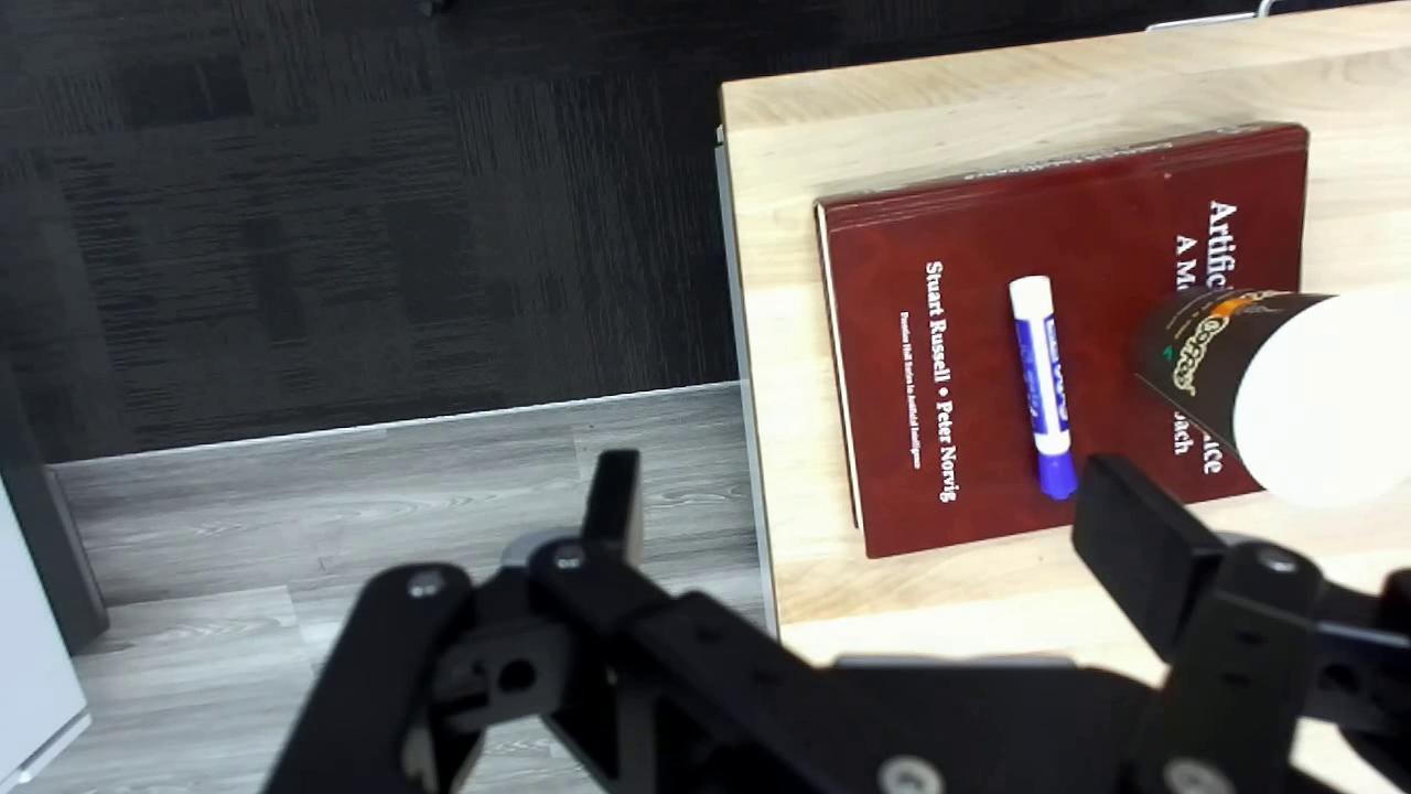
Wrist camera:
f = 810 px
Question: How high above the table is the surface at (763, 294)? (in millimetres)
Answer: 0

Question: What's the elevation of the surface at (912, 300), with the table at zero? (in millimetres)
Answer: 36

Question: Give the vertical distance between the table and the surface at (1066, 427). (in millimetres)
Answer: 49

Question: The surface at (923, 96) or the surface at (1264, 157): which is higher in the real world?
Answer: surface at (1264, 157)

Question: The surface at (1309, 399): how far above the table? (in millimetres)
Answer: 141

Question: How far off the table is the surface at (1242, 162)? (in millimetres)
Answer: 39

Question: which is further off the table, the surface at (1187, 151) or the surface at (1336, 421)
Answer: surface at (1336, 421)

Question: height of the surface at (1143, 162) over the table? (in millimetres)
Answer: 38

